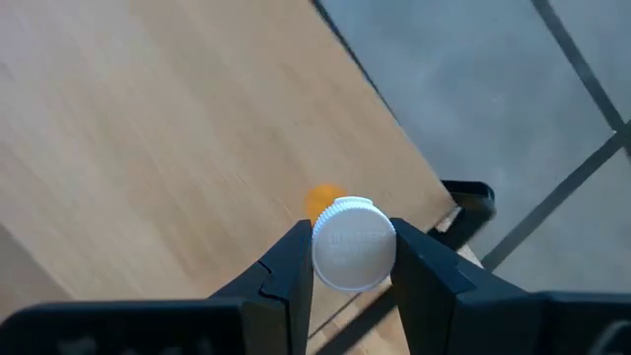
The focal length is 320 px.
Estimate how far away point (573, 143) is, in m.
1.291
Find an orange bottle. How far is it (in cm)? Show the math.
Location: (352, 242)
Edges: (312, 238), (395, 238)
Apparent size = 395 − 312 = 83 px
Physical size ≈ 2.4 cm
Depth = focal length × physical size ÷ apparent size = 320 × 2.4 ÷ 83 = 9.3 cm
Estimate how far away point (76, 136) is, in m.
0.156
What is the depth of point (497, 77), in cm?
121.7
